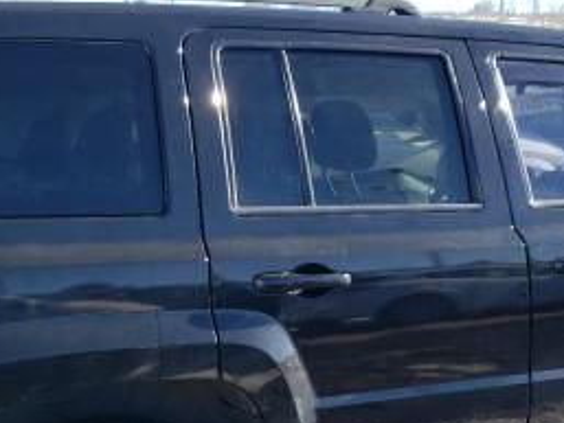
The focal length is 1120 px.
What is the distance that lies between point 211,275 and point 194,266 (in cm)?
6

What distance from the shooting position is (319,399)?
330 cm

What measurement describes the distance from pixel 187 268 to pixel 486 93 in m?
1.25

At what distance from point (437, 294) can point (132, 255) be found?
962mm

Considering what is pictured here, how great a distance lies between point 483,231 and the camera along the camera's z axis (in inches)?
141

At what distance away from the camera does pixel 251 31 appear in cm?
344

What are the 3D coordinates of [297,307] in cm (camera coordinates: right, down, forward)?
(4, 28, 324)

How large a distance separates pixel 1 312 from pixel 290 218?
2.89 feet

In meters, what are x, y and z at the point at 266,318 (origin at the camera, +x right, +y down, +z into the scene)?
(-0.04, 0.31, 3.20)

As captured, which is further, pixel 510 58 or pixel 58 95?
pixel 510 58

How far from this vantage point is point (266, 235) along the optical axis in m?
3.27

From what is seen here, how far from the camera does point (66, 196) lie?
123 inches

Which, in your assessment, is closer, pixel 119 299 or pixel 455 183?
pixel 119 299

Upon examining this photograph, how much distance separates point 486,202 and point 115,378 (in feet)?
4.42

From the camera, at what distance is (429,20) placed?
3.76 m

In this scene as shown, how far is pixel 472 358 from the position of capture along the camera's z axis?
351cm

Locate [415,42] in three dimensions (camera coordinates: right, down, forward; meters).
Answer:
(0.44, -0.54, 3.71)

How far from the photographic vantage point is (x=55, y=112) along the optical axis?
3.17m

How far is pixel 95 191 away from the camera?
3.15 meters

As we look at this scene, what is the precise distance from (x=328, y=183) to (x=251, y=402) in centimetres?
71
